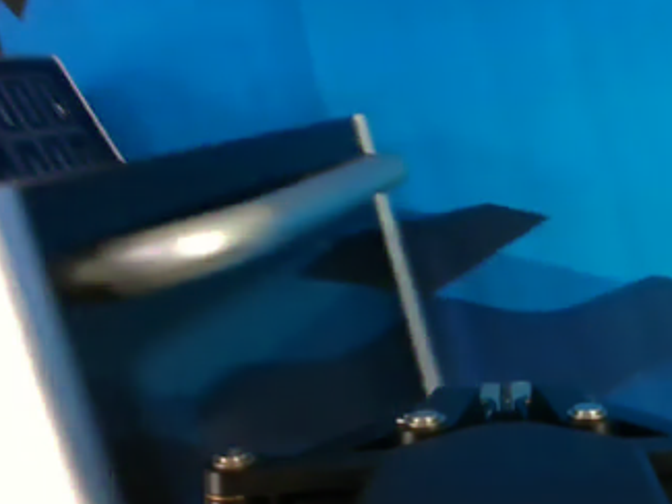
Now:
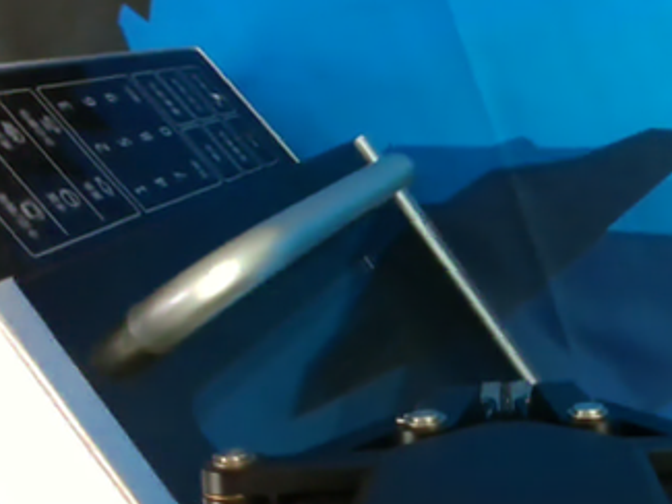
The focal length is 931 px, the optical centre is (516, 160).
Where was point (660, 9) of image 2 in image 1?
[511, 91]
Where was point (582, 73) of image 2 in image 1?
[430, 139]
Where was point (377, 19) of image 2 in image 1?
[241, 55]
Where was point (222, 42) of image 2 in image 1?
[88, 52]
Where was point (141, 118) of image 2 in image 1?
out of view
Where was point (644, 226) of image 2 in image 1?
[473, 296]
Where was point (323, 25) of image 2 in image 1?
[188, 52]
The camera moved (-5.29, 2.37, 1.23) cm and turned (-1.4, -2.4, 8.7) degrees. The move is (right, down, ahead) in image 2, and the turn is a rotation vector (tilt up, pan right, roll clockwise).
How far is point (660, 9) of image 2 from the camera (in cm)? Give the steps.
In image 1: (511, 91)
Lens distortion: small
With the camera's turn undone = (511, 91) rotated by (1.4, 2.4, -8.7) degrees = (538, 67)
Shift in x = 538 − 660 = -122 px
Pixels from centre = 538 − 516 = 22 px
Depth = (focal length × move right − pixels from centre × move ahead) ÷ shift = (931 × (-5.29) − 22 × 1.23) ÷ (-122) = (-4924.99 − 27.06) ÷ (-122) = -4952.05 ÷ (-122) = 40.6 cm
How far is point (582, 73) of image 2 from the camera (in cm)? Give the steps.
In image 1: (430, 139)
Lens distortion: small
With the camera's turn undone = (430, 139) rotated by (1.4, 2.4, -8.7) degrees = (465, 127)
Shift in x = 465 − 582 = -117 px
Pixels from centre = 465 − 516 = -51 px
Depth = (focal length × move right − pixels from centre × move ahead) ÷ shift = (931 × (-5.29) − (-51) × 1.23) ÷ (-117) = (-4924.99 − (-62.73)) ÷ (-117) = -4862.26 ÷ (-117) = 41.6 cm
